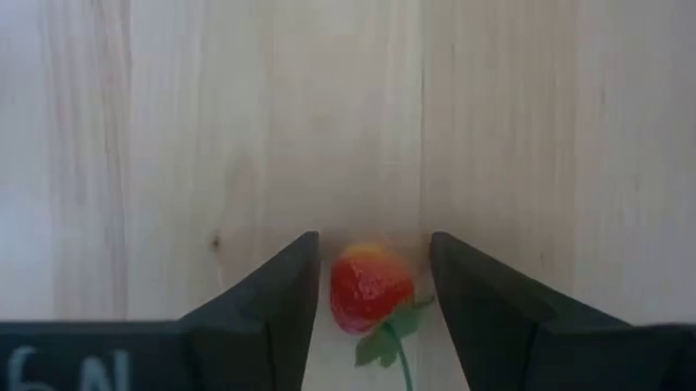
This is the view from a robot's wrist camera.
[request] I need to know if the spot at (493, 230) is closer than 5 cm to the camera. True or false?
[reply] false
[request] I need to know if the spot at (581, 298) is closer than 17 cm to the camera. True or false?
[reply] true
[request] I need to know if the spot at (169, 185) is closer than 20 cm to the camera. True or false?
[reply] true
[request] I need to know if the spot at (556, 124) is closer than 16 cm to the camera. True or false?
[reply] true
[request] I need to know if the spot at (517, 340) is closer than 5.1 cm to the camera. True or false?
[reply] false
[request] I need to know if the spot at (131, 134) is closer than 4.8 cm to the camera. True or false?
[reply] false
